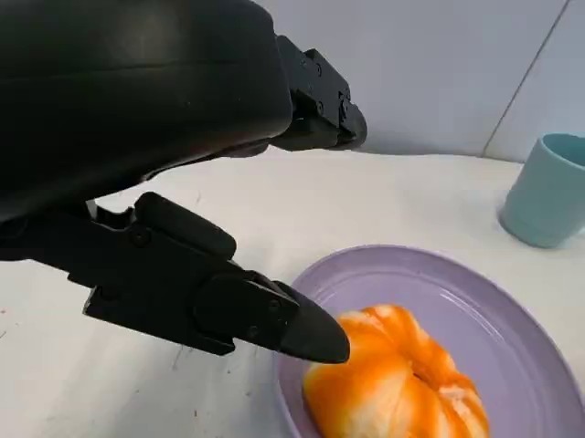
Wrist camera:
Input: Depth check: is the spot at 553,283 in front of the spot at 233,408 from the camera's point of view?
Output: nope
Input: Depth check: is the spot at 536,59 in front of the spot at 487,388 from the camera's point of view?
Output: nope
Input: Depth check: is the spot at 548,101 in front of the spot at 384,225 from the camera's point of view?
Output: nope
